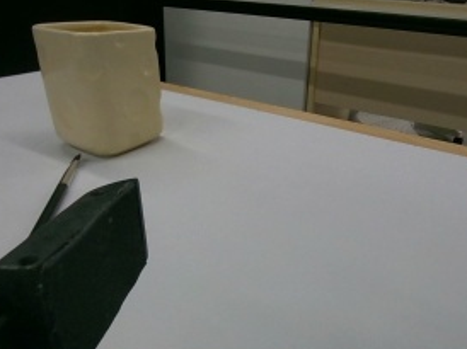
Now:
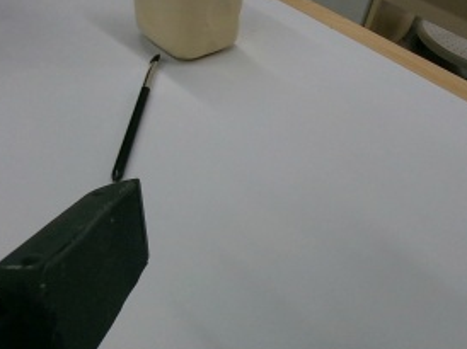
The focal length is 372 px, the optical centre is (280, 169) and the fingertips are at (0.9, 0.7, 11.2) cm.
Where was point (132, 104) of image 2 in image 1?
[45, 200]
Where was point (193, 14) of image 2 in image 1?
[108, 106]
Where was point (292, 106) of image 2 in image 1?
[228, 175]
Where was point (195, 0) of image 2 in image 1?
[107, 92]
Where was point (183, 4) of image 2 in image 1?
[95, 97]
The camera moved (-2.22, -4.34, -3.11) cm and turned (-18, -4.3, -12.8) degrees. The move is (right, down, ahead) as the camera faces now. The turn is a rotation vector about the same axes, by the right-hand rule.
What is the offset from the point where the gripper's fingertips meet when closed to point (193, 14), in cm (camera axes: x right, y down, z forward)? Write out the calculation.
In image 1: (108, 106)
Lens distortion: small
Without the rotation = (108, 106) rotated by (18, 4.3, 12.8) degrees = (155, -60)
Disparity in y = -60 - 14 = -74 px
Pixels from centre = -60 - 169 = -229 px
Depth = (focal length * move down - pixels from centre * move ahead) / disparity = (372 * (-4.34) - (-229) * (-3.11)) / (-74) = (-1614.48 - 712.19) / (-74) = -2326.67 / (-74) = 31.4 cm
Right of the camera = (x - centre x) * depth / focal length = (193 - 280) * 31.4 / 372 = -7.3 cm
Down from the camera = (y - centre y) * depth / focal length = (14 - 169) * 31.4 / 372 = -13.1 cm
From the fingertips = (right, down, depth) - fingertips = (-7.3, -13.1, 31.4) - (0.9, 0.7, 11.2) = (-8.2, -13.8, 20.2) cm
Between the fingers? no
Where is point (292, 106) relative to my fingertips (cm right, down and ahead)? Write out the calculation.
In image 1: (228, 175)
Lens distortion: small
Without the rotation = (228, 175) rotated by (18, 4.3, 12.8) degrees = (268, 47)
Disparity in y = 47 - 106 = -59 px
Pixels from centre = 47 - 169 = -122 px
Depth = (focal length * move down - pixels from centre * move ahead) / disparity = (372 * (-4.34) - (-122) * (-3.11)) / (-59) = (-1614.48 - 379.42) / (-59) = -1993.9 / (-59) = 33.8 cm
Right of the camera = (x - centre x) * depth / focal length = (292 - 280) * 33.8 / 372 = 1.1 cm
Down from the camera = (y - centre y) * depth / focal length = (106 - 169) * 33.8 / 372 = -5.7 cm
From the fingertips = (right, down, depth) - fingertips = (1.1, -5.7, 33.8) - (0.9, 0.7, 11.2) = (0.2, -6.4, 22.6) cm
Between the fingers? no
